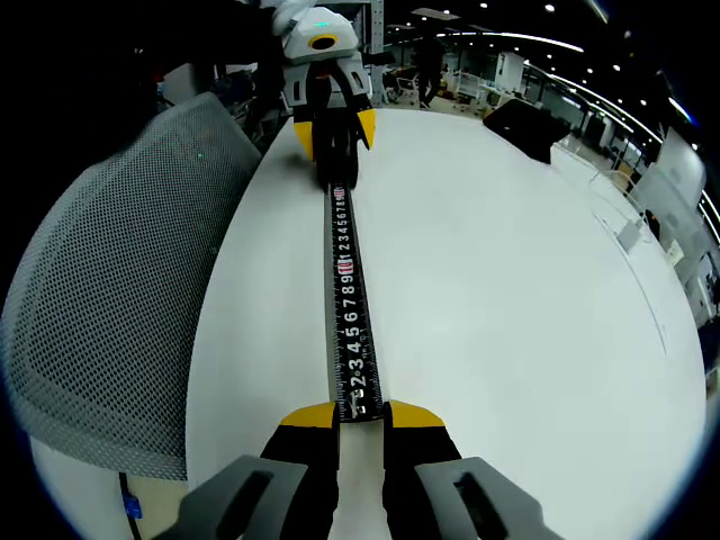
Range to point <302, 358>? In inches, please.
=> 6 inches
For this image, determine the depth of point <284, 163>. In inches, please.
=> 12 inches
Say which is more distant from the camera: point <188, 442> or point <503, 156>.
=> Point <503, 156>
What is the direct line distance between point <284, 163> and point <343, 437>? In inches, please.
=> 13 inches
